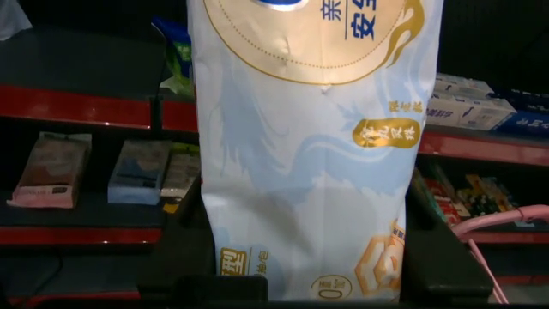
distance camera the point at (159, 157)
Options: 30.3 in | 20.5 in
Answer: 30.3 in
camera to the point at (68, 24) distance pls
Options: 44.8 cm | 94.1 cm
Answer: 44.8 cm
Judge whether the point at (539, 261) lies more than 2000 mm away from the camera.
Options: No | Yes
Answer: No
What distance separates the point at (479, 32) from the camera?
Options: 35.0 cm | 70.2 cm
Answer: 70.2 cm
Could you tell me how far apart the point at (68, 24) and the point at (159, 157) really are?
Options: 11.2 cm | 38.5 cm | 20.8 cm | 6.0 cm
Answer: 38.5 cm
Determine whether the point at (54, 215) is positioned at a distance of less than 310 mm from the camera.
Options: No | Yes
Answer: No
